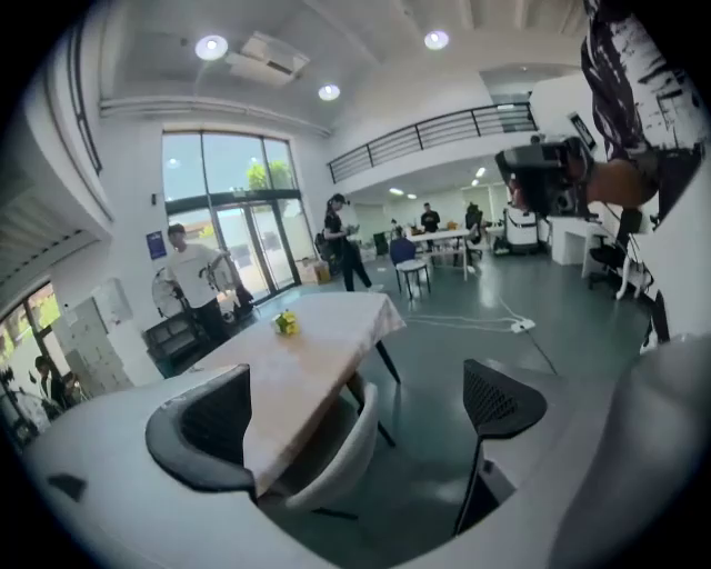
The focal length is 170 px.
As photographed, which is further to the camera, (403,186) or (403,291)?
(403,186)

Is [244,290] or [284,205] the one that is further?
[284,205]

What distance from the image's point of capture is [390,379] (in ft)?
3.830

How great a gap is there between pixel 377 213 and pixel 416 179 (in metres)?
3.452

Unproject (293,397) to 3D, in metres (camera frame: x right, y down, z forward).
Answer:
(-0.168, 0.289, 0.363)

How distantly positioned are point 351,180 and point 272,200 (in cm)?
247.0

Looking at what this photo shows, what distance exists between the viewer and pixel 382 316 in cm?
77.5

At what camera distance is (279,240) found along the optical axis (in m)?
4.190

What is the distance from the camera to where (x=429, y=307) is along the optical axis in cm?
198.3

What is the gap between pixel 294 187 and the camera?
450.3cm

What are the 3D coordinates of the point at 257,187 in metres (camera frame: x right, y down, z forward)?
(-2.611, -2.440, 3.546)

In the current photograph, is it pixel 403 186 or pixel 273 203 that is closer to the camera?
pixel 273 203

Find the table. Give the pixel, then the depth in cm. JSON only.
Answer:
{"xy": [323, 332], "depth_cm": 63.6}

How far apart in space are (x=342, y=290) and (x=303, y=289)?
129.4 cm

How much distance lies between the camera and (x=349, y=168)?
4838 millimetres

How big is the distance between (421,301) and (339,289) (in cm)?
189.4

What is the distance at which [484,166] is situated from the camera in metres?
3.556

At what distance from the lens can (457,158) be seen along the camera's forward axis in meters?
3.125
